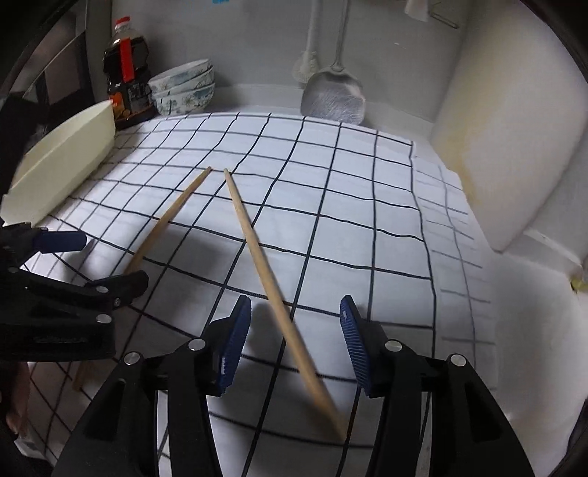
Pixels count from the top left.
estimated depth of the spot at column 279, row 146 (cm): 24.3
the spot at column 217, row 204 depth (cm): 18.3
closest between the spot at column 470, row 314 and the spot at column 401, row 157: spot at column 470, row 314
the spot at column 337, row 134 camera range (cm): 24.9
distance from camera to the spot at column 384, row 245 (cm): 16.5
